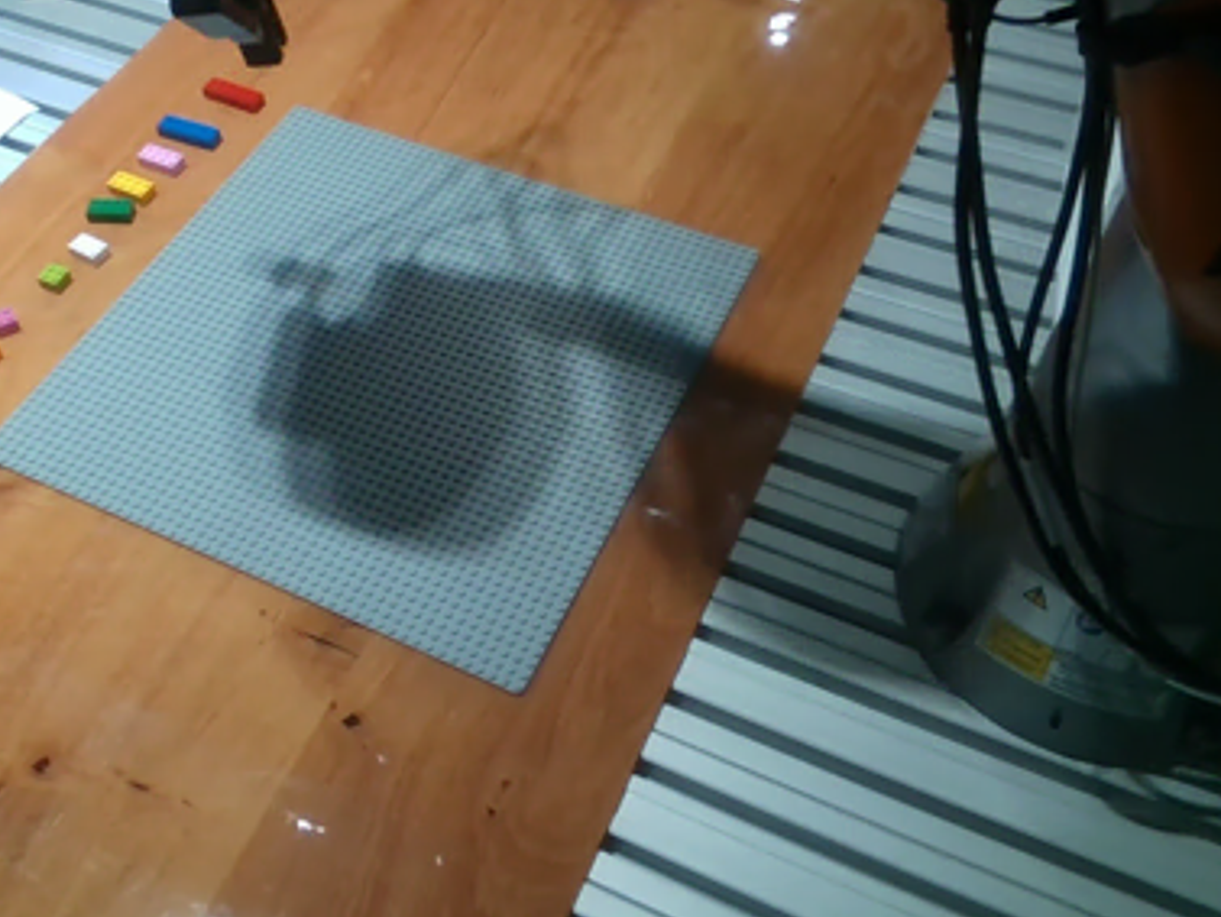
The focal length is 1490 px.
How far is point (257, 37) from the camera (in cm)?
81.6
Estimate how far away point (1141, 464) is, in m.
0.67
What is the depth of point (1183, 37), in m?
0.49
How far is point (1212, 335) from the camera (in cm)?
52.6
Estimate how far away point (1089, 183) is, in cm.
56.1
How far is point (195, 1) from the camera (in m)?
0.74
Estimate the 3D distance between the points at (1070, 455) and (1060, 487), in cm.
1.7
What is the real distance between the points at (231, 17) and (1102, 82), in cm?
42.4
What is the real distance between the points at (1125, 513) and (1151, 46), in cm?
25.6
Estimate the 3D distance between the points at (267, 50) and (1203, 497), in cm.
52.0
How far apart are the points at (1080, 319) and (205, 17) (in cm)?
45.1
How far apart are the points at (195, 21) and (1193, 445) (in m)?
0.52
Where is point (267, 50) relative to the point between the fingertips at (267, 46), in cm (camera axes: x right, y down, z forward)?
0.3, 0.7, -2.4
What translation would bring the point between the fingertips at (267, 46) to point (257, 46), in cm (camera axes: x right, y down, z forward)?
-0.1, 0.7, -3.5
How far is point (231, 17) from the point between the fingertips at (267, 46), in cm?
8.8
